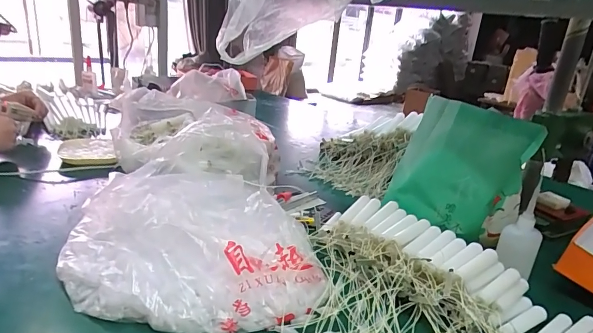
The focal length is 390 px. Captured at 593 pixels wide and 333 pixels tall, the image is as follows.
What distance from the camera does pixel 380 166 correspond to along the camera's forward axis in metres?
0.891

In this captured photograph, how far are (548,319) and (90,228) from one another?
628 millimetres

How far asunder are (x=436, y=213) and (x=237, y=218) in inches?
12.12

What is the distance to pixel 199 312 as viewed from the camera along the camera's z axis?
44.4 centimetres

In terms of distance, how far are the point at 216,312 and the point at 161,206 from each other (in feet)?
0.640

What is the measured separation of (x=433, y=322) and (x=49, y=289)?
1.538 feet

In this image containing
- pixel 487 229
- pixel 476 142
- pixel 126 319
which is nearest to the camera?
pixel 126 319

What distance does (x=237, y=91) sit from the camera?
1144 mm

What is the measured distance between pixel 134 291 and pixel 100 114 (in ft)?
3.280

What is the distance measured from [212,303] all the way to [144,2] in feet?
5.410

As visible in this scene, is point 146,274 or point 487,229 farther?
point 487,229

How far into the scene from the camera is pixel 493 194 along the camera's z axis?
1.850 ft

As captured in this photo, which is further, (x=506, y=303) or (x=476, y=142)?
(x=476, y=142)

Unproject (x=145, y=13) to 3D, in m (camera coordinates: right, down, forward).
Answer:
(-0.691, -0.699, 1.805)

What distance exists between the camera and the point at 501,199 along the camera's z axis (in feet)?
1.957

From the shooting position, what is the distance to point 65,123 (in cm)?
109.6

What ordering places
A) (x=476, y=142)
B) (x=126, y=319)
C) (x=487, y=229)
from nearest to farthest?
(x=126, y=319), (x=476, y=142), (x=487, y=229)

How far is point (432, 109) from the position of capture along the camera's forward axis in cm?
65.5

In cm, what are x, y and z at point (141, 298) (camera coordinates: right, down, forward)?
(-17.0, 14.5, 43.4)

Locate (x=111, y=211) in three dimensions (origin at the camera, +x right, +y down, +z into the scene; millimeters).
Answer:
(-249, 61, 531)

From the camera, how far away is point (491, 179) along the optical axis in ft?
1.822

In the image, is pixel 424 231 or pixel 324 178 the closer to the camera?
pixel 424 231

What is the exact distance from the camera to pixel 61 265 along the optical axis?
0.510 metres
